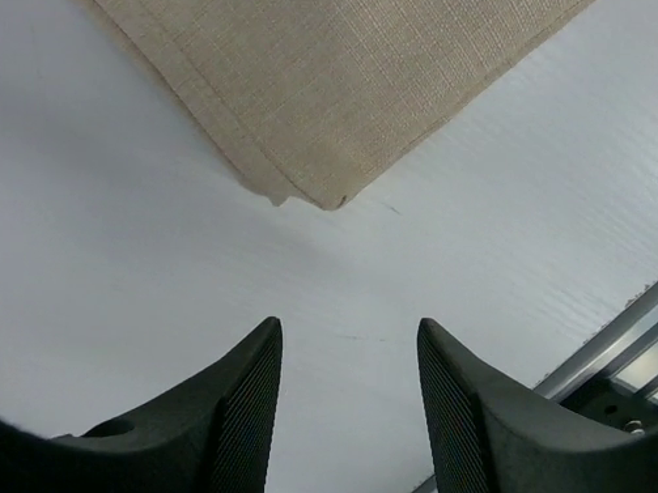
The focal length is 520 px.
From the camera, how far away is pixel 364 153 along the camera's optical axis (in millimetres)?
185

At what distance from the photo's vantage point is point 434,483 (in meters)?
0.29

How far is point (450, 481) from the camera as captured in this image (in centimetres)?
10.2

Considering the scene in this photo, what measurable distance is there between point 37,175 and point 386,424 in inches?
7.63

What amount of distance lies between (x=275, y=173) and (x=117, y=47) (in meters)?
0.06

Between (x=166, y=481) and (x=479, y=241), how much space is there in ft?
0.55

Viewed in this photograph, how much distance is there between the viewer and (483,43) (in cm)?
16.5

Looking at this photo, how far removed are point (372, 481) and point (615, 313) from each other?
6.47 inches

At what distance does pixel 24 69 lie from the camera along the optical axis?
0.554 ft

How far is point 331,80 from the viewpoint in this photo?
0.17m

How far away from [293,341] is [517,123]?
13.1 cm

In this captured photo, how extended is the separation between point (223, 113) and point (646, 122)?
0.15 metres

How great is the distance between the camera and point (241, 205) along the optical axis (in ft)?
0.64

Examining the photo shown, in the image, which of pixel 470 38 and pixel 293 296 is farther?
pixel 293 296

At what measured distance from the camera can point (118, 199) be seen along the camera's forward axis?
0.634 feet

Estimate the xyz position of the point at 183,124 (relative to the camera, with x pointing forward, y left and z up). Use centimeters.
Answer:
(17.9, 4.9, 4.1)

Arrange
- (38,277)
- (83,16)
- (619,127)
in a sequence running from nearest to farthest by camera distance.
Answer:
(83,16)
(619,127)
(38,277)

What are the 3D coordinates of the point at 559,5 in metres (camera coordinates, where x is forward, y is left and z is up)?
(0.159, -0.073, 0.076)

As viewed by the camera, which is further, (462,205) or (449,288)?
(449,288)

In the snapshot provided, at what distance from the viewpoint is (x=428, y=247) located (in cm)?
20.7

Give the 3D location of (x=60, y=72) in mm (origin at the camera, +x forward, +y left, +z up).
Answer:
(169, 85, 55)

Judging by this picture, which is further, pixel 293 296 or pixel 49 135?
pixel 293 296

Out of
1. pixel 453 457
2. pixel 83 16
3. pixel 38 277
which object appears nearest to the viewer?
pixel 453 457
